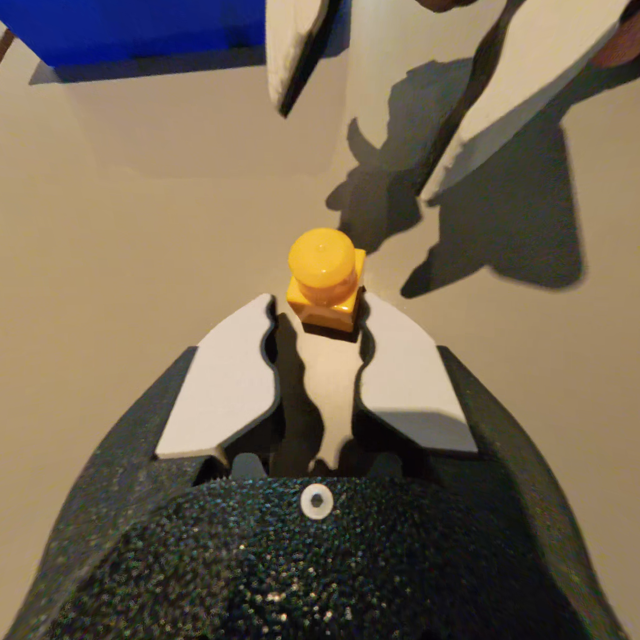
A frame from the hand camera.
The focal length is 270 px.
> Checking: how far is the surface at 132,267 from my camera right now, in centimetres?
It's 18.2 centimetres away.
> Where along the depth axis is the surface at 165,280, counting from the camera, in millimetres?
176 millimetres from the camera.
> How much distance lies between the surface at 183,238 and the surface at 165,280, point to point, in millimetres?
~32 millimetres
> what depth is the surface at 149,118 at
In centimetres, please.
22.1 centimetres.
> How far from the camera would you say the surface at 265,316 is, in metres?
I'd estimate 0.110 metres.
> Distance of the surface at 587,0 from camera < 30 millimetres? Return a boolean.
False
